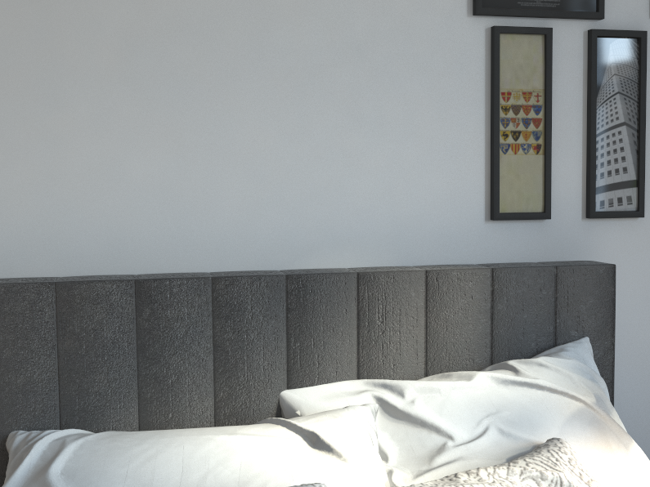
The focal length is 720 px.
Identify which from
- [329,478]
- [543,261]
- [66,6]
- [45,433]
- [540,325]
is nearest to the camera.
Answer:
[329,478]

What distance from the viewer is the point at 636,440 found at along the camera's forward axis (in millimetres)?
2070

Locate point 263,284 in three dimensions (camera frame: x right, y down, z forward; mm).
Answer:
(-139, 94, 1641)

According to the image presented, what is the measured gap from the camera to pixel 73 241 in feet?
5.58

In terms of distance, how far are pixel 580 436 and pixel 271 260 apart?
0.81 m

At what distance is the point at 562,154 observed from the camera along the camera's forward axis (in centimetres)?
196

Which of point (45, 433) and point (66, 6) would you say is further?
point (66, 6)

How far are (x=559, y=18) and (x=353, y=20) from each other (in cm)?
56

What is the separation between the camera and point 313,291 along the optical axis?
1668mm

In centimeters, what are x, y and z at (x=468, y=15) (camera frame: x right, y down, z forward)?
(37, -59, 188)

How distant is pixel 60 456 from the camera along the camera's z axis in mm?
1420

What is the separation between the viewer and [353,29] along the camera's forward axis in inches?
71.5

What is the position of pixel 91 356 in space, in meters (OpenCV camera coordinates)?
(-0.51, 0.25, 1.57)

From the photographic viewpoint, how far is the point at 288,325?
5.46 ft

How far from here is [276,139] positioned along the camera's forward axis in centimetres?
179

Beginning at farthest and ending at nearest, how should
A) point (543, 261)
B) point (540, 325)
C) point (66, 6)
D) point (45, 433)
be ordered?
point (543, 261)
point (540, 325)
point (66, 6)
point (45, 433)

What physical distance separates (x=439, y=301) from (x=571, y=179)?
1.81 ft

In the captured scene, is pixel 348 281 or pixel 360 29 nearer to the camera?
pixel 348 281

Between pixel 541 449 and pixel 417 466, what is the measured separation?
0.84ft

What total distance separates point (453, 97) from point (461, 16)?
0.21 m

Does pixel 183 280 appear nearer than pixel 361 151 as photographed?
Yes

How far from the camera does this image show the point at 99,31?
5.52ft

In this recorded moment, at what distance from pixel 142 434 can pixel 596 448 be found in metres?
0.94
